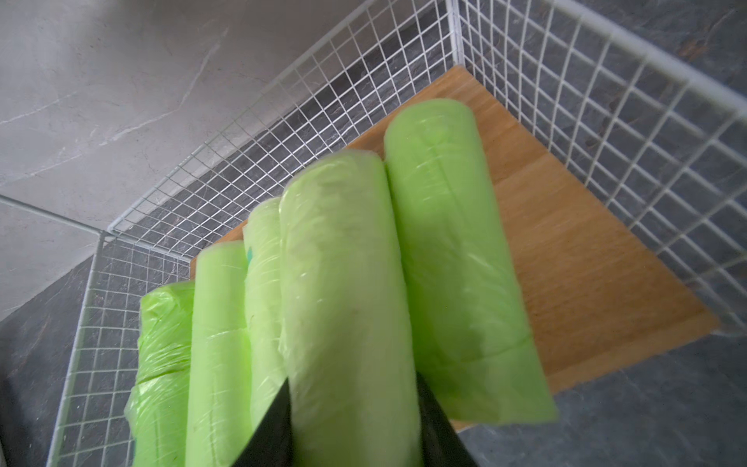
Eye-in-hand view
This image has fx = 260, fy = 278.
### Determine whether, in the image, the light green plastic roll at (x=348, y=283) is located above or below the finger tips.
The light green plastic roll at (x=348, y=283) appears above the finger tips in the image.

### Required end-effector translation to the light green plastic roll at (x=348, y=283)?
It needs 0.4 centimetres to the left, 4.3 centimetres up and 0.1 centimetres back.

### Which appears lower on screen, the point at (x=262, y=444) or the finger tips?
The point at (x=262, y=444) is lower in the picture.

